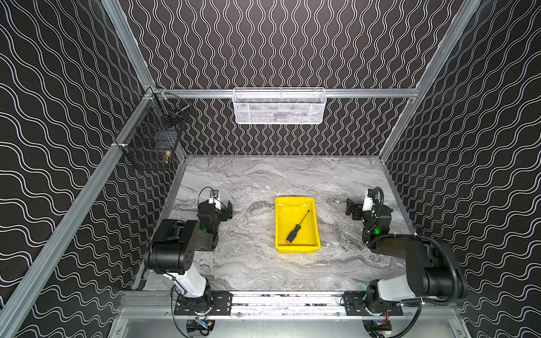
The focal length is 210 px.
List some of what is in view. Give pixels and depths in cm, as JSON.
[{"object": "black orange screwdriver", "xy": [292, 236], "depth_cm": 89.7}, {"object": "yellow plastic bin", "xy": [296, 228], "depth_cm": 93.1}, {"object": "clear wire mesh basket", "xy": [264, 103], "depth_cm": 60.9}, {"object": "black wire basket", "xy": [152, 143], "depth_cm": 95.3}]
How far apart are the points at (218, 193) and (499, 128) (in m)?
0.932
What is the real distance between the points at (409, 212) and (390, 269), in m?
0.349
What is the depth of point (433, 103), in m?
0.883
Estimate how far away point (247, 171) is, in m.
1.158
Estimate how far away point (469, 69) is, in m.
0.714
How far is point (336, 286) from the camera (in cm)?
80.0
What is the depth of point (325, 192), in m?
1.080
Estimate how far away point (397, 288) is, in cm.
57.2
